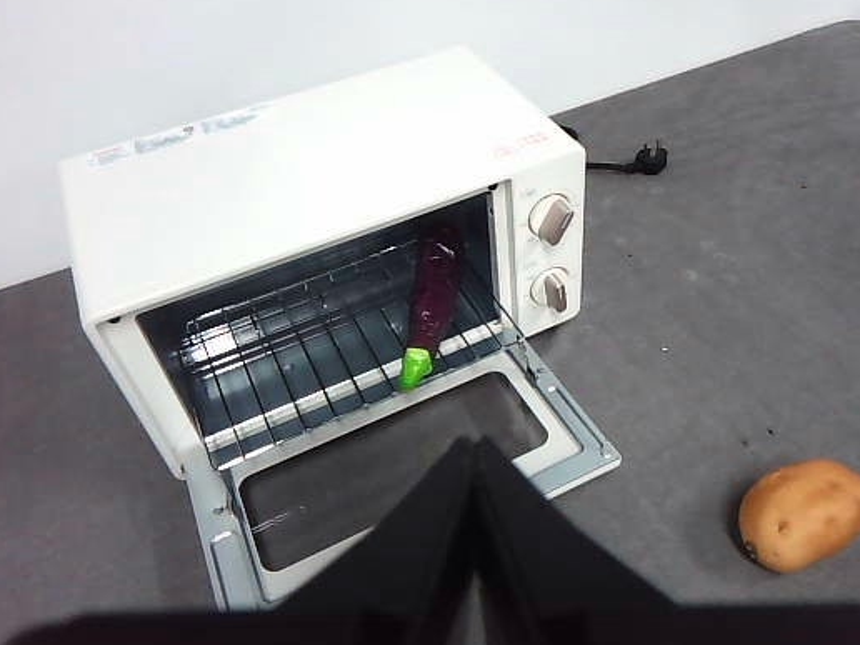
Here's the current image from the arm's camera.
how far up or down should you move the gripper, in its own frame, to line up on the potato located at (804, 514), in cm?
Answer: Move the gripper 22.7 cm down.
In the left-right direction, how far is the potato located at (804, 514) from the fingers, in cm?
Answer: Best guess: 21.4 cm right.
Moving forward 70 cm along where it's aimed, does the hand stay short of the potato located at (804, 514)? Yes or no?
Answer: no
